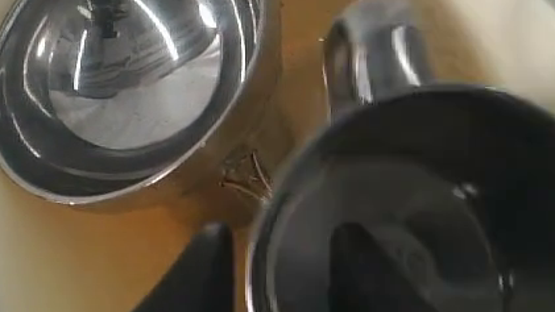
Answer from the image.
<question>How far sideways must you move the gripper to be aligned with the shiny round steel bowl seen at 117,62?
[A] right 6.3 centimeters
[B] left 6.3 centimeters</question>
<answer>B</answer>
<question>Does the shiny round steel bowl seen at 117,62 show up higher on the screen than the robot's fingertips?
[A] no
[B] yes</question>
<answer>B</answer>
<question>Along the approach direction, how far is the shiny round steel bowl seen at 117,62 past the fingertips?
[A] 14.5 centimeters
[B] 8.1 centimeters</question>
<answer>A</answer>
